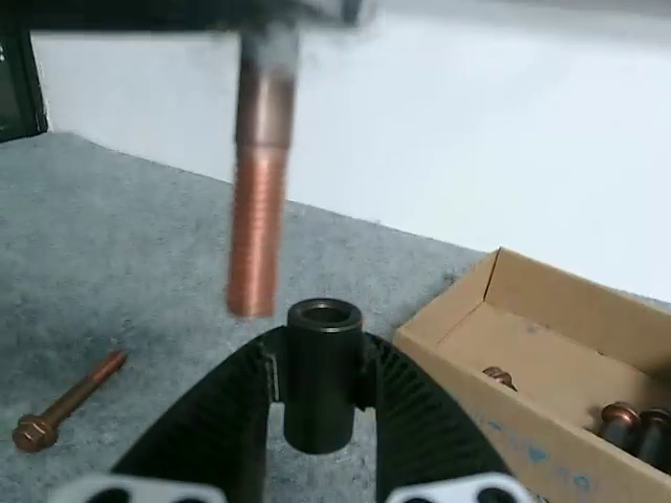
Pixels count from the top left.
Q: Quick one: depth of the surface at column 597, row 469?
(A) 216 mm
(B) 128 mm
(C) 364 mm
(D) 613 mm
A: A
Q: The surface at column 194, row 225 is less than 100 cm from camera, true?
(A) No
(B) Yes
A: B
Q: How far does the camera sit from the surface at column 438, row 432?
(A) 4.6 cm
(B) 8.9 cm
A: B
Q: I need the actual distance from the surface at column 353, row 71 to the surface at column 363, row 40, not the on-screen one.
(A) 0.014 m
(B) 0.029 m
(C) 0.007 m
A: B
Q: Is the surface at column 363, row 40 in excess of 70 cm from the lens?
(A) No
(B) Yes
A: A
